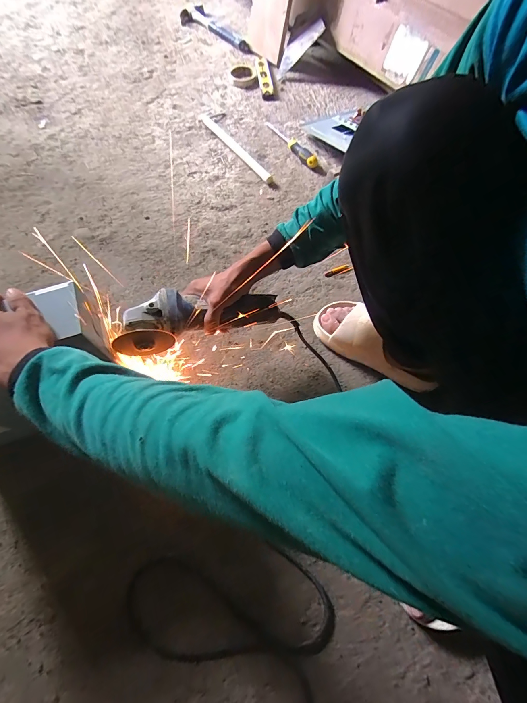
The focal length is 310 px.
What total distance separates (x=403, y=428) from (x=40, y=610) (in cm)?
59.8

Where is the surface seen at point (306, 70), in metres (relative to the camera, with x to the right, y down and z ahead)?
(0.136, -0.893, 0.986)

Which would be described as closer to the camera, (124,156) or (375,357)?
(375,357)

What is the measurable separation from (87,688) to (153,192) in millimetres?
941

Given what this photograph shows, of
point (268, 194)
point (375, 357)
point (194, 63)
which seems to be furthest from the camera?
point (194, 63)

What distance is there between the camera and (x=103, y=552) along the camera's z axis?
1.667 feet

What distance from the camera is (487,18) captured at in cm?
23.5

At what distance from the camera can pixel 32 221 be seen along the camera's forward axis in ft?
2.50

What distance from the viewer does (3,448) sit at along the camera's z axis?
54.6 centimetres

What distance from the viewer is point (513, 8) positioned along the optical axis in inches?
8.32

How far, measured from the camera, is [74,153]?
0.85 meters

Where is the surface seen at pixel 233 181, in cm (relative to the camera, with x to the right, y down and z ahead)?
(-8.0, -45.3, 82.6)

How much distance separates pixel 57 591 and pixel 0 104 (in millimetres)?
1289

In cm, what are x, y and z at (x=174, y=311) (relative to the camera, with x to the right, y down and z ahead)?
(-13.4, -6.0, 46.7)

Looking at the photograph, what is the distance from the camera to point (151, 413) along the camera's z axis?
0.20 m

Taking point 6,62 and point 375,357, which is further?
point 6,62

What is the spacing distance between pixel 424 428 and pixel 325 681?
0.51 m

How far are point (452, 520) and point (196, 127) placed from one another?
3.539ft

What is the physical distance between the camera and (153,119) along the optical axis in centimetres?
92.0

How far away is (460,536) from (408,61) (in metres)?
1.10

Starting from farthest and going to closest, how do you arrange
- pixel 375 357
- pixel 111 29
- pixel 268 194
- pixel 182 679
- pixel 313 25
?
pixel 111 29, pixel 313 25, pixel 268 194, pixel 375 357, pixel 182 679

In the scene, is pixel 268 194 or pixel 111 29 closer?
pixel 268 194

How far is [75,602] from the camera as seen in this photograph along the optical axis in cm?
45.4
